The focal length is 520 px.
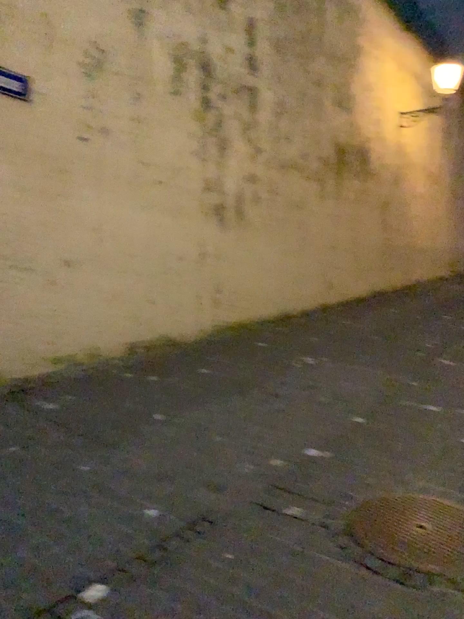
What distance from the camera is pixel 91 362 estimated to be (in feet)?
16.3

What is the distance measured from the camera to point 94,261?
494 centimetres

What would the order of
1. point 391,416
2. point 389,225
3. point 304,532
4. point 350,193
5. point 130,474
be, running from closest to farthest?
1. point 304,532
2. point 130,474
3. point 389,225
4. point 391,416
5. point 350,193

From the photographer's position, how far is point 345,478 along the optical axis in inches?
123

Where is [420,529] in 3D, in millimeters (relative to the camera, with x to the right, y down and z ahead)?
(959, 1148, 2609)

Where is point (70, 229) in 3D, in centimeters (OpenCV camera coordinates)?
(-149, -68, 478)

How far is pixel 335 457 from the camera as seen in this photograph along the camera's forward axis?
344 centimetres

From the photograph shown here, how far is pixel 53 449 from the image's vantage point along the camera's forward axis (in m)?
3.34

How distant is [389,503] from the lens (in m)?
2.86

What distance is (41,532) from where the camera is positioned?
2453 mm

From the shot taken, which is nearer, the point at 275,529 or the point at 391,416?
the point at 275,529

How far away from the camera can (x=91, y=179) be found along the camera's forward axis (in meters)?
4.88

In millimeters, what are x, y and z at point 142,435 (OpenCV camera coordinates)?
(-626, 938, 3648)

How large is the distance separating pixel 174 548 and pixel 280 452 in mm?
1273

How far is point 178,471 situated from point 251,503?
1.78 feet

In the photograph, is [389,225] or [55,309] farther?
[55,309]

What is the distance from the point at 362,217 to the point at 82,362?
2.91 meters

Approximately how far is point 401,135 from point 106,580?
364cm

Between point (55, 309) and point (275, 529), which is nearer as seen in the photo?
point (275, 529)

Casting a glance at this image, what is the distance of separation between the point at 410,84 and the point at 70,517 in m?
4.09

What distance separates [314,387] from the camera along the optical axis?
15.8ft

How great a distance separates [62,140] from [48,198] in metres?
0.55

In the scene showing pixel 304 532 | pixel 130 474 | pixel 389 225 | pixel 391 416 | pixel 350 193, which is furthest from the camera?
pixel 350 193
